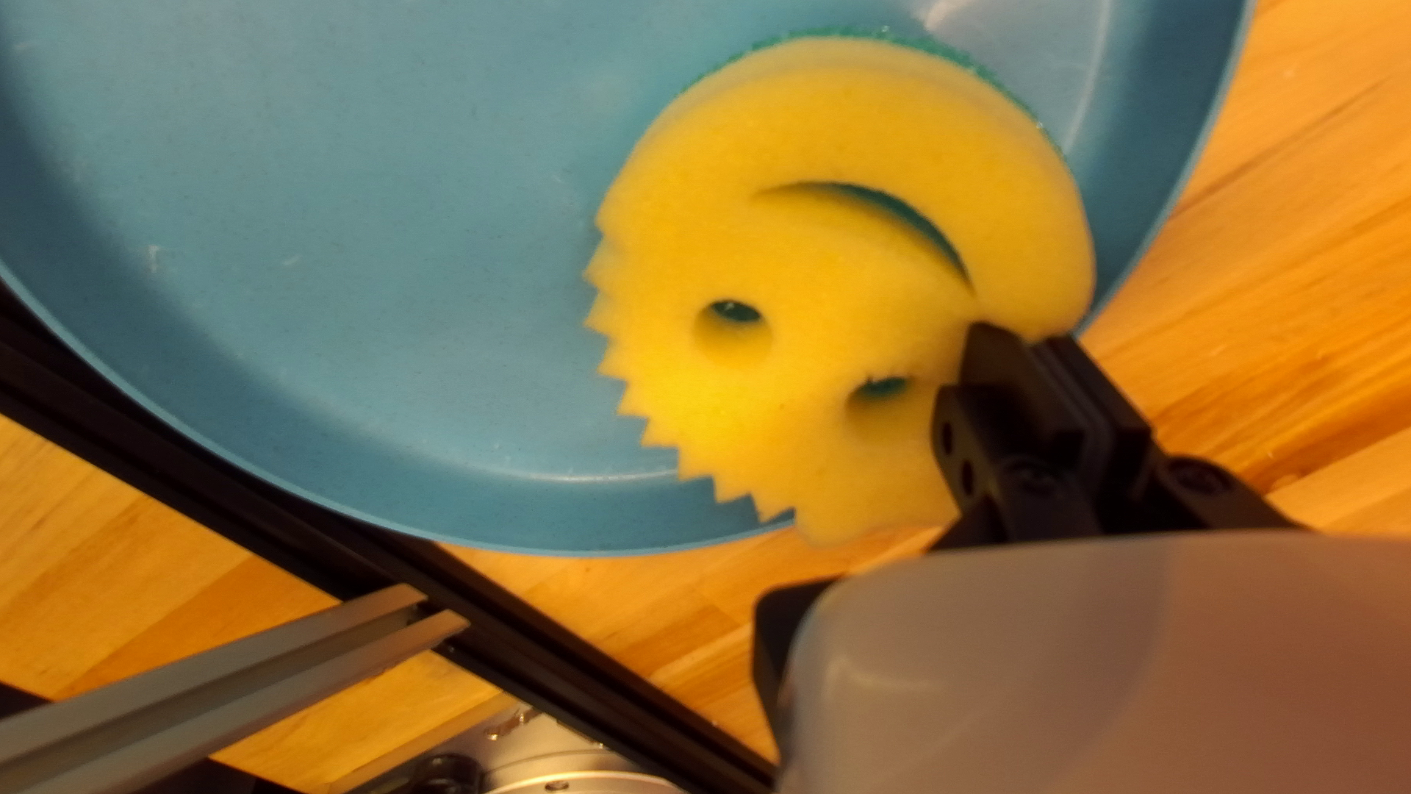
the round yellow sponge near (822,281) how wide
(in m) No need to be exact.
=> 0.07 m
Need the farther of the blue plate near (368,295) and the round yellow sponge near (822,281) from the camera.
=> the blue plate
